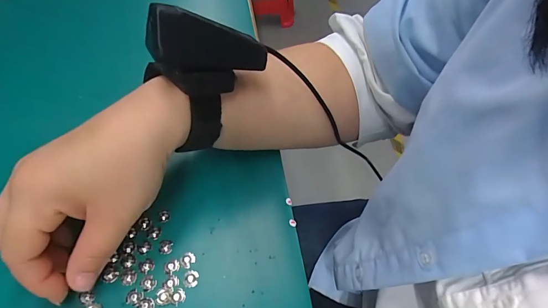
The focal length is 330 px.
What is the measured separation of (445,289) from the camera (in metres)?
0.192

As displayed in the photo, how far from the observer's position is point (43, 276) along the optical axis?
0.189 meters

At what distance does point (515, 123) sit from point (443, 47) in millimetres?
99

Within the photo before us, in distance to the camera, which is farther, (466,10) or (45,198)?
(466,10)

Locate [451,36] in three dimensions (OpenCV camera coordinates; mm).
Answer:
(123, -81, 230)

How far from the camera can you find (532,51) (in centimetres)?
16.0

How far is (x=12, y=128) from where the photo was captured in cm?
76.0

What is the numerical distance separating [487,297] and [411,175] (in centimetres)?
8.2

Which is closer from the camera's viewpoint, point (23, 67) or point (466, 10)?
point (466, 10)

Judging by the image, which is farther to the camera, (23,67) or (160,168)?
(23,67)

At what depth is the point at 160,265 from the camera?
0.747 feet

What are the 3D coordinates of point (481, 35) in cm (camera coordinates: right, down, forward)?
(11.8, -6.7, 18.9)

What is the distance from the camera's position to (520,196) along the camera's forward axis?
160 millimetres

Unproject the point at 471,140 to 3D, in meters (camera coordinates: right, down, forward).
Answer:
(0.104, -0.007, 0.175)

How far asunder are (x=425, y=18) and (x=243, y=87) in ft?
0.463

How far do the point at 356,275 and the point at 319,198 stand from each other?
263 millimetres

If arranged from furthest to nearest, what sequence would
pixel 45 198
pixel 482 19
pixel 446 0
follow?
1. pixel 446 0
2. pixel 482 19
3. pixel 45 198

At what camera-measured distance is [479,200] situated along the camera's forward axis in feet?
0.566

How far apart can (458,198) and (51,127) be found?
95.1 cm

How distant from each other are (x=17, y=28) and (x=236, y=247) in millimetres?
746

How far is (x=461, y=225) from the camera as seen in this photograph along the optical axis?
18.1cm

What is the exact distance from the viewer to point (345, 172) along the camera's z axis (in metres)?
0.526

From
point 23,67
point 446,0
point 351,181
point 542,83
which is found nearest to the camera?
point 542,83
